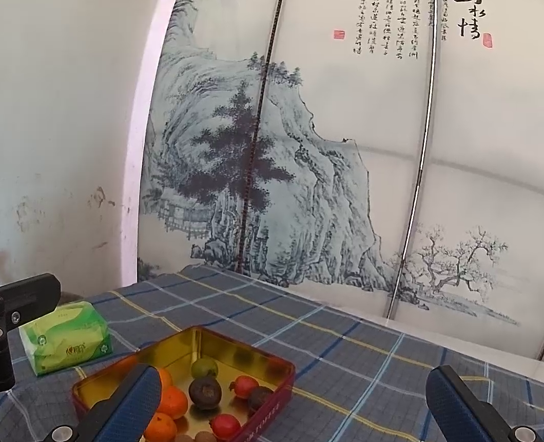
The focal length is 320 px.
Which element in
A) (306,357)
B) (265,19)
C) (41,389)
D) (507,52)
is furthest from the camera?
(265,19)

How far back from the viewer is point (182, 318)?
572 millimetres

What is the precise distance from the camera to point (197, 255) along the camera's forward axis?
108.6cm

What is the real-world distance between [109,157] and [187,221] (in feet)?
1.403

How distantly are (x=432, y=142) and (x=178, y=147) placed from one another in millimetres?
824

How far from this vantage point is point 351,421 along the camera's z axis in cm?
33.3

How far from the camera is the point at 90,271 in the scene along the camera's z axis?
1102mm

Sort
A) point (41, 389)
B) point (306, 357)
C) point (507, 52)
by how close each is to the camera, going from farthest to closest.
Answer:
point (507, 52) > point (306, 357) > point (41, 389)

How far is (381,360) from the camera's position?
506mm

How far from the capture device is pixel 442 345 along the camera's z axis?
0.590 m

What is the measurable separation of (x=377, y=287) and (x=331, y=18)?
846 millimetres

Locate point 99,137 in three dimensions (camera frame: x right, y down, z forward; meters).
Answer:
(-0.655, -0.340, 1.054)

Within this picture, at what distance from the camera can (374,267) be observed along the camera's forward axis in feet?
2.785

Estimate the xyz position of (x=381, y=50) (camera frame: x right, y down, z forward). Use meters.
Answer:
(0.305, -0.519, 0.800)

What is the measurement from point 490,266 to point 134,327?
0.847 m

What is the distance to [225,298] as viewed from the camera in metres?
0.709

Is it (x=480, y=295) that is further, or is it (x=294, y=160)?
(x=294, y=160)

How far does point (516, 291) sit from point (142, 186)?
1.309 m

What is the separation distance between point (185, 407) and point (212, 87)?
983 millimetres

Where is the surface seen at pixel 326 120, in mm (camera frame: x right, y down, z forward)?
(152, -295, 876)

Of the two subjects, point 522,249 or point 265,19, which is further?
point 265,19

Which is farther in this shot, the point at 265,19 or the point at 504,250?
the point at 265,19

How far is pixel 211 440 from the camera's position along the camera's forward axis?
0.260 m
